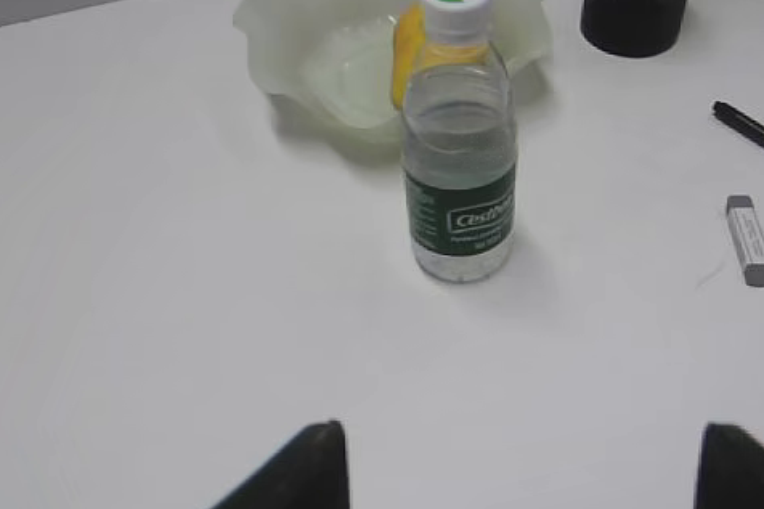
If this image were shown on a transparent display and viewed from its front, is the eraser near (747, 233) to the right or left of the bottle near (458, 105)?
right
With x increasing rightward in the image, would sorting the list [the eraser, the bottle near (458, 105)] by descending x leave it unchanged?
yes
If each object's y is its pixel distance from the top edge of the image, which is farther from zero, the eraser or the bottle near (458, 105)?
the eraser
